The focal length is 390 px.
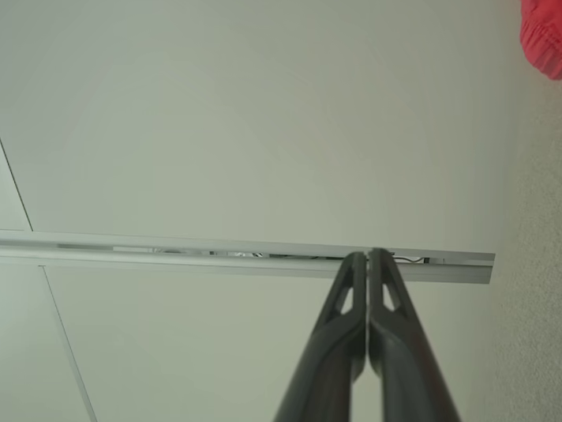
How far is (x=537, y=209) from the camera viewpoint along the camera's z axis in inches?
11.77

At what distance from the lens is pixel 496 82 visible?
1.950 ft

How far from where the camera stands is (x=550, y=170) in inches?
10.96

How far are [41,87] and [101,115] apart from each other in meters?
0.119

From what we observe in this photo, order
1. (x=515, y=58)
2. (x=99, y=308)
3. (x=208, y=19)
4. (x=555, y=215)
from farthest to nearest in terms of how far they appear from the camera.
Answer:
(x=99, y=308), (x=208, y=19), (x=515, y=58), (x=555, y=215)

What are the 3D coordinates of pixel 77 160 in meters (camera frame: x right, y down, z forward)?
(-0.382, -0.099, 0.829)

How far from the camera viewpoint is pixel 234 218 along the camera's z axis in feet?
2.684

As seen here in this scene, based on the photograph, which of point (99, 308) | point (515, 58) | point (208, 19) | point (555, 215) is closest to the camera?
point (555, 215)

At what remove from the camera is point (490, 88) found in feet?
1.972

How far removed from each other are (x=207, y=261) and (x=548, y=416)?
0.674 m

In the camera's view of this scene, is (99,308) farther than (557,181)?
Yes

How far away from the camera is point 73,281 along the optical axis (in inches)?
36.39

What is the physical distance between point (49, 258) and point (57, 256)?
0.057 ft

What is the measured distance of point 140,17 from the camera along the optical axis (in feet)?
2.298

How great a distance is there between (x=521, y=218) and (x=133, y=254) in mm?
748

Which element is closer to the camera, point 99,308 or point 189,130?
point 189,130

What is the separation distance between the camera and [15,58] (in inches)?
30.51

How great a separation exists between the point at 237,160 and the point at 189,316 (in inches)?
14.50

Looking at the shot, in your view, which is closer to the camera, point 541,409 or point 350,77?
point 541,409

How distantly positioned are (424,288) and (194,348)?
0.531 m

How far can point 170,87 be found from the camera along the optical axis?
0.738 meters

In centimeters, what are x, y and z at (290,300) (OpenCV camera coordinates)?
(2.1, 18.9, 84.3)

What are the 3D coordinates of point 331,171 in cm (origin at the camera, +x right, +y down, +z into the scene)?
(9.5, -7.4, 73.6)
